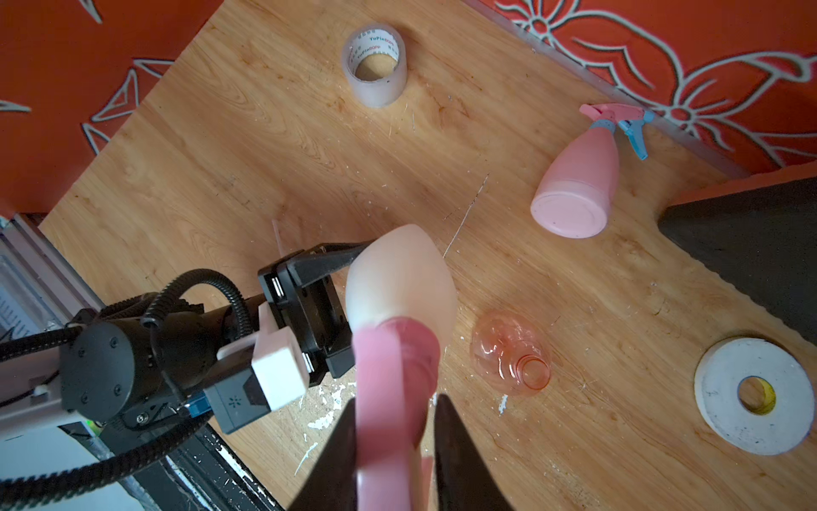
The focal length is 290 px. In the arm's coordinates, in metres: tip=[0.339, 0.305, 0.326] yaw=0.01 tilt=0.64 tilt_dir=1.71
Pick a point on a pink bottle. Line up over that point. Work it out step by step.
Pink bottle: pixel (575, 186)
Where the gripper would land: (401, 412)
Offset right in the image ≈ 0.171 m
Offset up in the image ≈ 0.151 m
Image right, in the arm's axes = (cos(yaw), sin(yaw)) = (cos(0.01), sin(0.01)) = (1.000, 0.010)
Image up, in the arm's axes = (-sin(yaw), cos(yaw)) = (-0.010, 1.000)
Move = offset right × image right + offset up × image up = 0.171 × (1.000, 0.010) + 0.151 × (-0.010, 1.000) = (0.169, 0.153) m
Target = tip + move = (0.339, 0.305) + (0.169, 0.153) = (0.508, 0.458) m
Distance to move = √(0.169² + 0.153²) = 0.228 m
Lined up before the move (within 0.02 m)? 0.228 ≥ 0.02, so no
